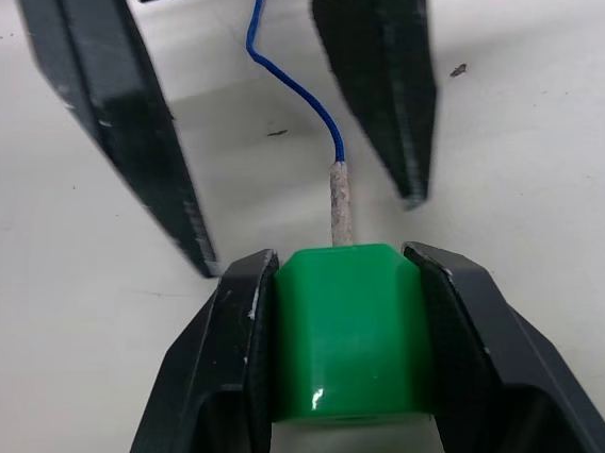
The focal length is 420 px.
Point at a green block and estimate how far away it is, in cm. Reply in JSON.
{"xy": [349, 333], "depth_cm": 7.0}
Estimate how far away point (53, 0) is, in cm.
6.4
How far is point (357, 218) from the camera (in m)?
0.104
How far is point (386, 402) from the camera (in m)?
0.066
